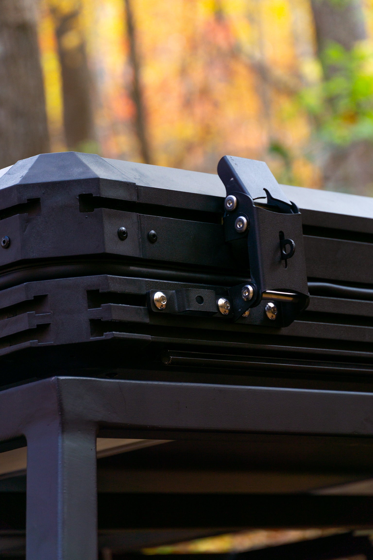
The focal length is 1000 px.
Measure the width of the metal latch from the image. around 5.8cm
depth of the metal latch around 76.3cm
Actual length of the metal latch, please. around 13.5cm
